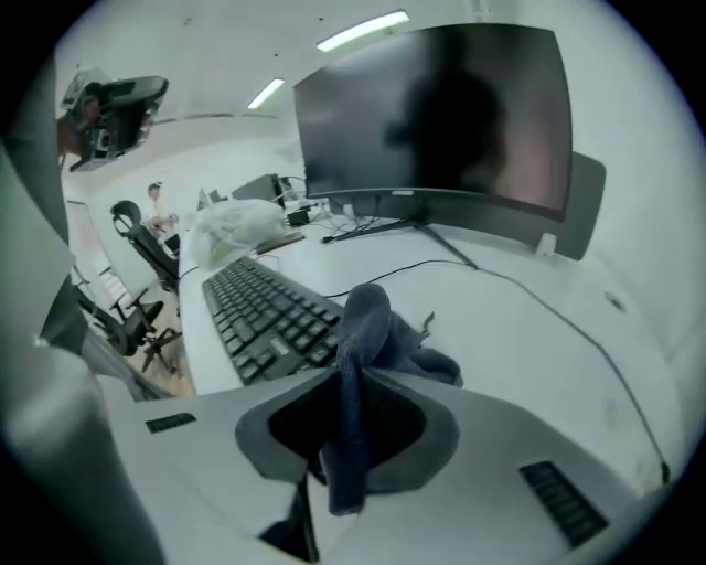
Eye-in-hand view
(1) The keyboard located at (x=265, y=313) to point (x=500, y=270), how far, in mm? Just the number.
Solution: 377
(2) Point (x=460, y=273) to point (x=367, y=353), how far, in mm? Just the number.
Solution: 228
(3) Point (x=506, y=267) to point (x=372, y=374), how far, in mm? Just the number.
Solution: 324
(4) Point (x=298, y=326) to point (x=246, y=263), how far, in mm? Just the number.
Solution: 262
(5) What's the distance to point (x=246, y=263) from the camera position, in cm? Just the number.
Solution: 33.7
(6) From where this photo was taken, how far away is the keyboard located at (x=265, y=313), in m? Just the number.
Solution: 0.192
